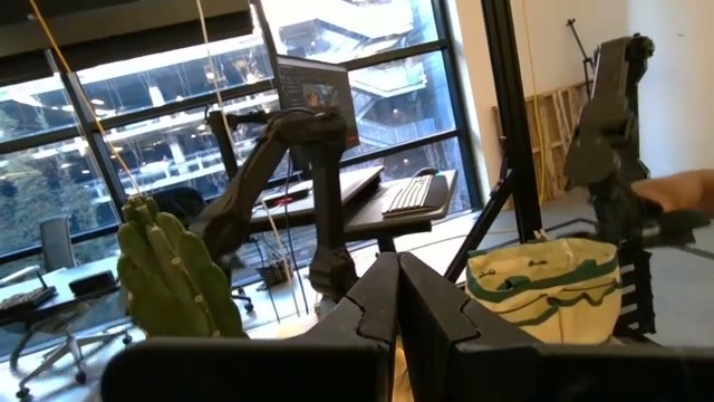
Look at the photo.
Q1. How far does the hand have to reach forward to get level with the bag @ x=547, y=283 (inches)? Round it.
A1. 12 inches along the approach axis.

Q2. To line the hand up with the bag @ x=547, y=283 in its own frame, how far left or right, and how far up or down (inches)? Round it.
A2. Go 9 inches right and 8 inches down.

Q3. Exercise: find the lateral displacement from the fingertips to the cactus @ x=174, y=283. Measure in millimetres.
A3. Best guess: 146 millimetres left.

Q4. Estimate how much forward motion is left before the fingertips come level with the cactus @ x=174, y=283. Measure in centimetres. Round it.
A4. 13 centimetres more.

